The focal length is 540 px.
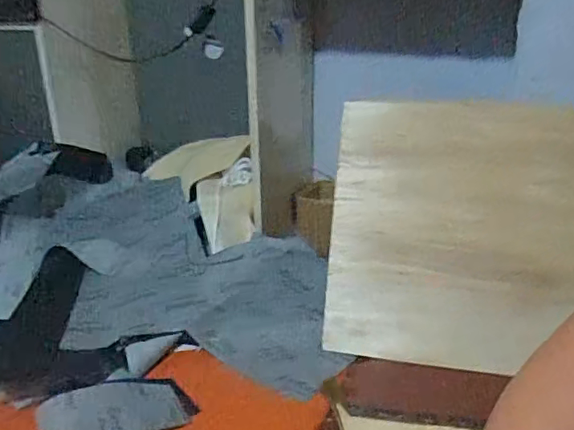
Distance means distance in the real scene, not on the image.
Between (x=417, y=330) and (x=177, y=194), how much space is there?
618 mm

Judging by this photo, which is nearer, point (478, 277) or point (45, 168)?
point (478, 277)

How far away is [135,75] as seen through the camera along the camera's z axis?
114.8 centimetres

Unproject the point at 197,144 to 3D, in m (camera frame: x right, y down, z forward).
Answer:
(-0.220, -0.173, 1.348)

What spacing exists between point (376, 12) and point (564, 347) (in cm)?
99.4

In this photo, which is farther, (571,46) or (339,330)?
(571,46)

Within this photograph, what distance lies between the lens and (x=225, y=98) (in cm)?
128.2

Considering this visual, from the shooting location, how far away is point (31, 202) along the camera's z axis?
1.156 m

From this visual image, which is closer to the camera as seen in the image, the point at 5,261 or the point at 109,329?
the point at 109,329

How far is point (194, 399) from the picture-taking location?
2.579 feet

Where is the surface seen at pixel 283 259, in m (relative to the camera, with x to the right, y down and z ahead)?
(-0.006, 0.087, 1.046)

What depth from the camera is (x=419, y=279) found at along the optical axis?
33.81 inches

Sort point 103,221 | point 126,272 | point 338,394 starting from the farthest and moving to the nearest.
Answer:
point 103,221, point 126,272, point 338,394

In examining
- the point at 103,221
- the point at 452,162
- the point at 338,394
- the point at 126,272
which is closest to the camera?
the point at 338,394

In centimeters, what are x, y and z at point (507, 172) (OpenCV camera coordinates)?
(36.3, -6.9, 87.9)

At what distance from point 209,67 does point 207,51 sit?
5.7cm

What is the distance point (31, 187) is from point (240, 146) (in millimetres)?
475

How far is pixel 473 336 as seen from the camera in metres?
0.849

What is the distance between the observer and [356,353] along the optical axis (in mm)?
877

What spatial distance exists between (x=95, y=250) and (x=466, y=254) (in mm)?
709

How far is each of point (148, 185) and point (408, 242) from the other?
673 mm

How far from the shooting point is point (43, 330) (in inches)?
34.76

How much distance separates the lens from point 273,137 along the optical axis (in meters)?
1.435
